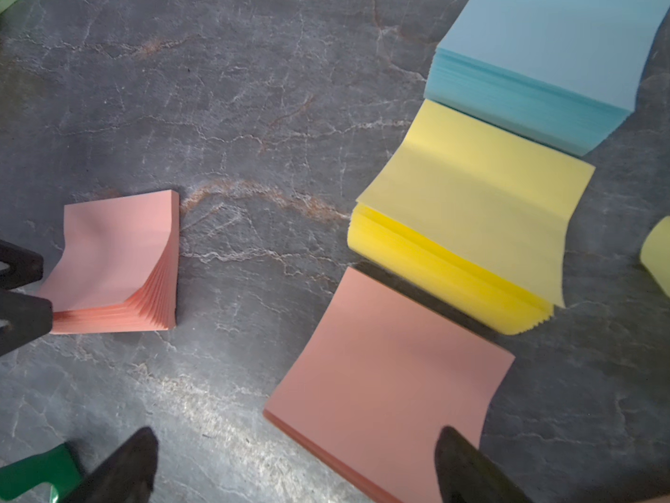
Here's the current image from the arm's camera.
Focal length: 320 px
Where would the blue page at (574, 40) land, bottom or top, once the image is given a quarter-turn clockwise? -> Bottom.
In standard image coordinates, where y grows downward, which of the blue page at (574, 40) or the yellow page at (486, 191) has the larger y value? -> The yellow page.
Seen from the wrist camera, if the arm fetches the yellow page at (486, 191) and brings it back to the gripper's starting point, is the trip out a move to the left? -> No.
